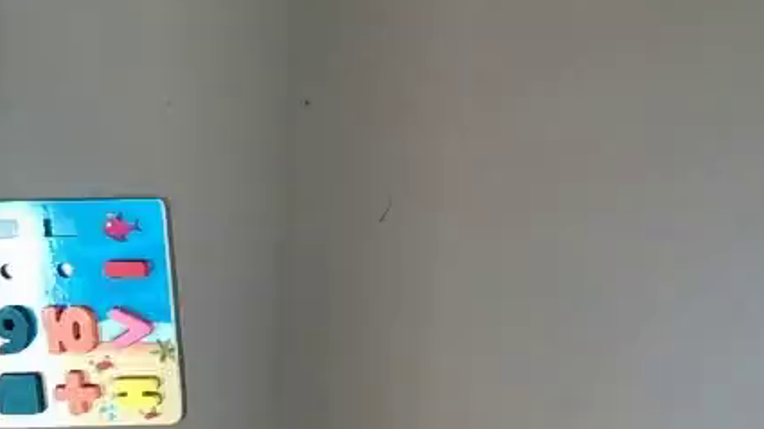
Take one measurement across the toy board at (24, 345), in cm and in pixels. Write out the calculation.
Physical size: about 17.9 cm
Opposite edges: (22, 202), (26, 426)
Size in the image = sqrt((26 - 22)^2 + (426 - 202)^2) = 224 px
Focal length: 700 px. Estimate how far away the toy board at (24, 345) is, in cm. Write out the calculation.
Distance = focal length * physical size / size in the image = 700 * 17.9 / 224 = 55.9 cm
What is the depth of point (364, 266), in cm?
53.5
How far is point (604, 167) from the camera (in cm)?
52.1
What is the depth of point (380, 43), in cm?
50.8
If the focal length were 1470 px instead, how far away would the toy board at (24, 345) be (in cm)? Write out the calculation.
Distance = focal length * physical size / size in the image = 1470 * 17.9 / 224 = 117.5 cm
